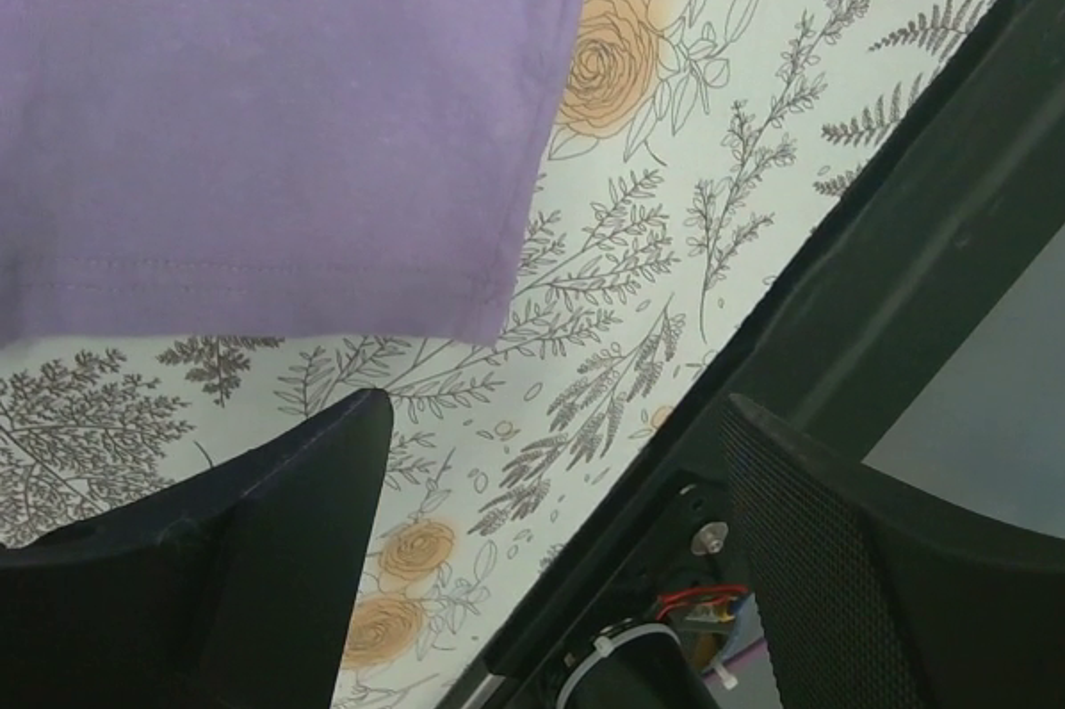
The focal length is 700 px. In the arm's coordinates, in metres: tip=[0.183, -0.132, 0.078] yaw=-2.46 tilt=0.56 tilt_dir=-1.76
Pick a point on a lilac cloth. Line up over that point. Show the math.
Lilac cloth: at (278, 98)
Spot straight below the gripper: (451, 279)
Error right in the picture ≈ -0.038 m
Error up in the picture ≈ 0.055 m
Picture right, in the arm's axes = (cos(yaw), sin(yaw)) = (cos(-2.46), sin(-2.46)) = (-0.777, -0.630)
Picture up, in the arm's axes = (-sin(yaw), cos(yaw)) = (0.630, -0.777)
Move = error right * picture right + error up * picture up = -0.038 * (-0.777, -0.630) + 0.055 * (0.630, -0.777) = (0.064, -0.019) m
Goal = tip + move = (0.183, -0.132) + (0.064, -0.019) = (0.247, -0.151) m
Length of the move = sqrt(0.064^2 + (-0.019)^2) = 0.067 m
Lined up to begin with (within 0.02 m)? 0.067 >= 0.02, so no
